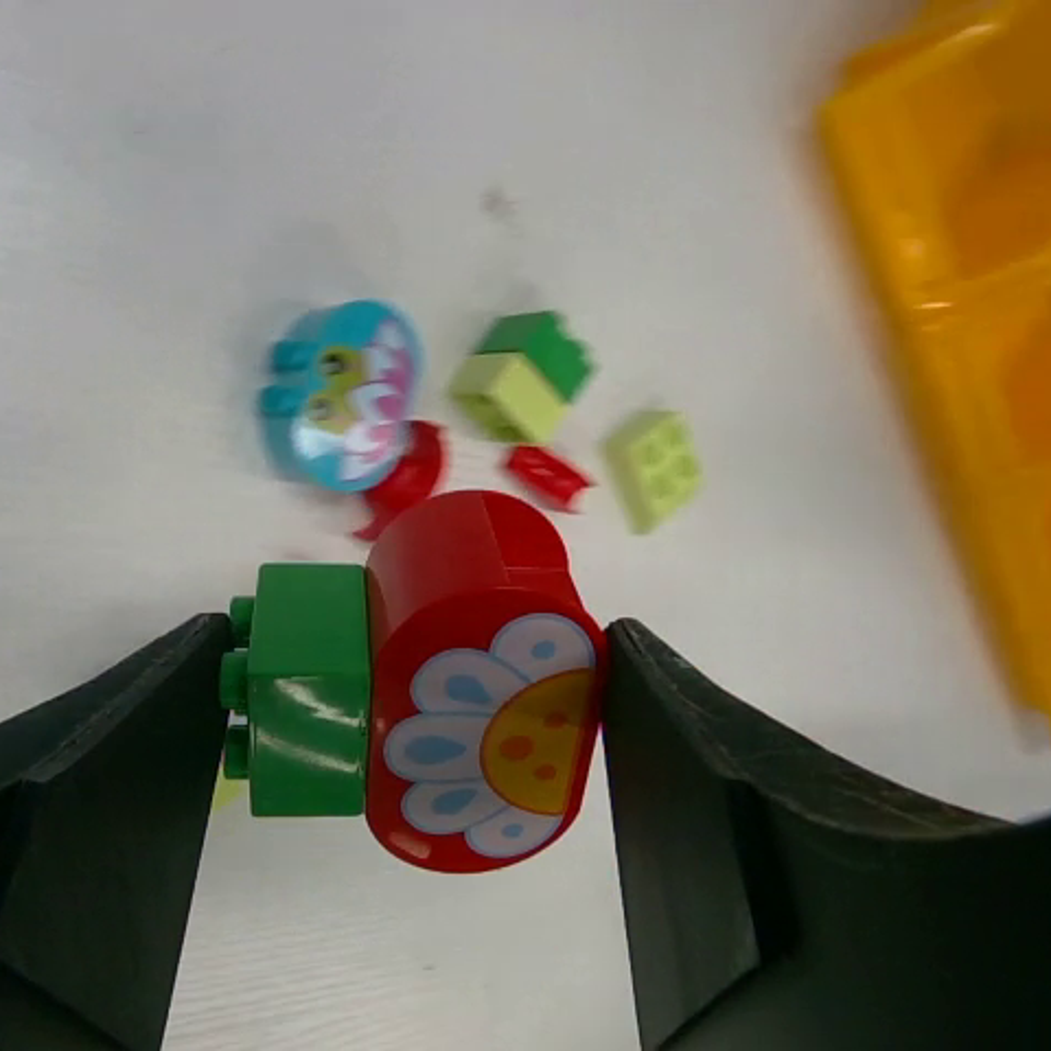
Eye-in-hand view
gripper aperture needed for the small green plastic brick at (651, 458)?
About 37 millimeters
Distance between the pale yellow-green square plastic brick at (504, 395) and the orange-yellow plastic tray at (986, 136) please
About 379 millimeters
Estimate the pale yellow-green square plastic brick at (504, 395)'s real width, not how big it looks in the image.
About 44 millimeters
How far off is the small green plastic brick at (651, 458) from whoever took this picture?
About 362 millimeters
